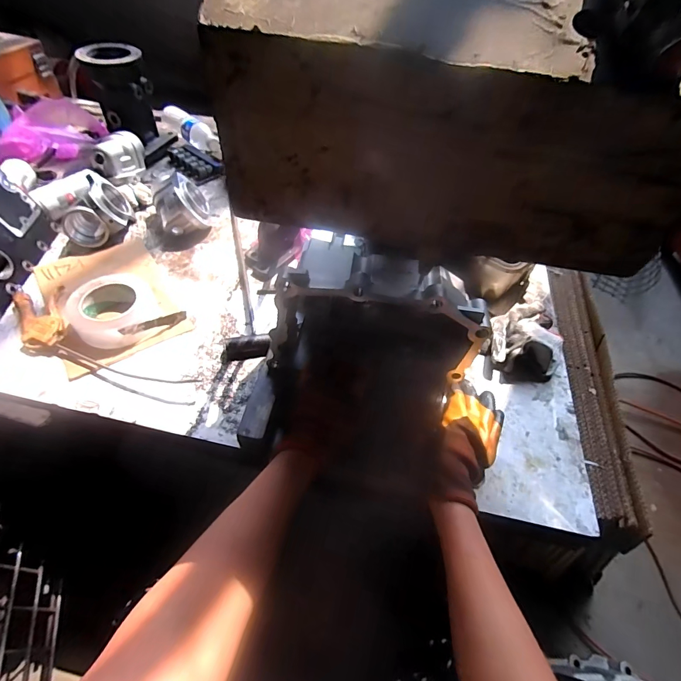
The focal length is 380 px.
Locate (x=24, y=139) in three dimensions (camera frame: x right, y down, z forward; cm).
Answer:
(-71.7, -45.7, 86.4)

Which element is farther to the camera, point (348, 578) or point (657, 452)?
point (657, 452)

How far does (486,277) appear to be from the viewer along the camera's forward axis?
67.0 centimetres

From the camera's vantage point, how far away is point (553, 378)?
61.2cm

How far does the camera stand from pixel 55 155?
0.943 meters

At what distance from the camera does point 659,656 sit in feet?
2.766

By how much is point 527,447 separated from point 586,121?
0.456 meters

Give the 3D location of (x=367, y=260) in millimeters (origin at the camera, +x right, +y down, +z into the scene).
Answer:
(30, -90, 430)

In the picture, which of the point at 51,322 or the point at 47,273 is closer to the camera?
the point at 51,322

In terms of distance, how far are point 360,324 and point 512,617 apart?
0.329m

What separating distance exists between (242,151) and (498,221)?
162 mm

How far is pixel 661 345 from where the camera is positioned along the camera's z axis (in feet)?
4.574

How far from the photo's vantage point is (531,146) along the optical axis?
198 millimetres

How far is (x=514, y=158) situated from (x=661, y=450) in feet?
4.303

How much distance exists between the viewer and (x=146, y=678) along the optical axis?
223mm

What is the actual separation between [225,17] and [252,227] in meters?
0.649

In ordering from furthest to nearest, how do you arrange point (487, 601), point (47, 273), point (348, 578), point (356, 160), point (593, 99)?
point (47, 273), point (348, 578), point (487, 601), point (356, 160), point (593, 99)

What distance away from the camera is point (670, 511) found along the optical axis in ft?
3.373

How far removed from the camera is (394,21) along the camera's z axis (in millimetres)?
175

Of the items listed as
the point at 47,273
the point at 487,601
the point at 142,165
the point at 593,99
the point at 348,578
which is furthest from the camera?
the point at 142,165

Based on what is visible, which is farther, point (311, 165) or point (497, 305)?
point (497, 305)

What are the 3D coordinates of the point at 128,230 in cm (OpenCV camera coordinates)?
(-42.4, -21.9, 75.9)

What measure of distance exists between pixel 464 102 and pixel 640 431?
1.359m
